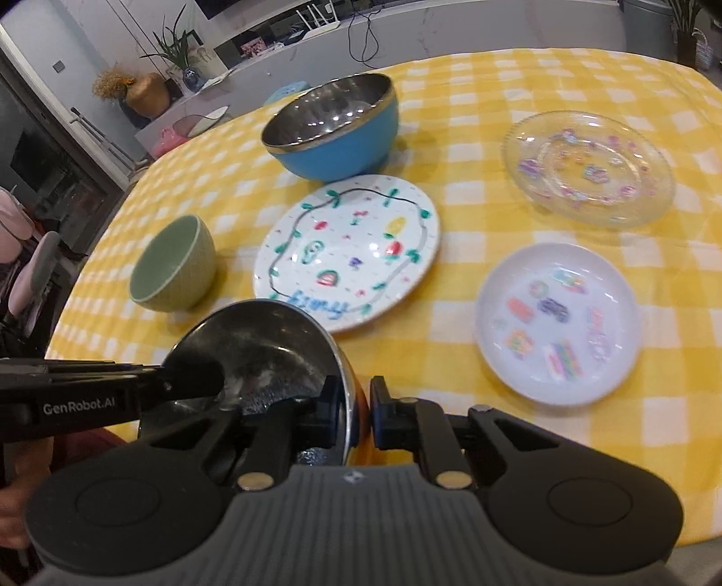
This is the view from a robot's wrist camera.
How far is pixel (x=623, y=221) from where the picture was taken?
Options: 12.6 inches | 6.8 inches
6.8 inches
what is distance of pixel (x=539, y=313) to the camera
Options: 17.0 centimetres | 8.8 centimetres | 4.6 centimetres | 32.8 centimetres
17.0 centimetres
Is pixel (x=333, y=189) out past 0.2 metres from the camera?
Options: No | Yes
Yes
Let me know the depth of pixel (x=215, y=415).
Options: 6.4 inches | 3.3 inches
3.3 inches
